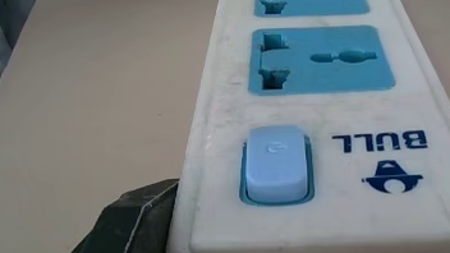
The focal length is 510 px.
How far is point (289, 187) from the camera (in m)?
0.083
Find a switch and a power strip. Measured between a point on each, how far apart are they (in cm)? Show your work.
Switch: at (276, 169), depth ≈ 8.6 cm
Power strip: at (339, 206), depth ≈ 8.2 cm
Offset in the image plane ≈ 1.2 cm
Depth offset = 8.6 - 8.2 = 0.4 cm
Distance = √(offset in the image plane² + depth offset²) = √(1.2² + 0.4²) = 1.3 cm
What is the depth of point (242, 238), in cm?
7.8
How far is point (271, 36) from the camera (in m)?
0.132
